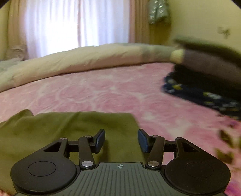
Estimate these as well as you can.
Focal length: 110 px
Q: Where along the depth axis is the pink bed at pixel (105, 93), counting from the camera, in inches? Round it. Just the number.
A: 14
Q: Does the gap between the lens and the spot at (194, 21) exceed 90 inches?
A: no
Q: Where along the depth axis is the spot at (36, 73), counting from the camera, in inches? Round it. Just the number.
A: 20
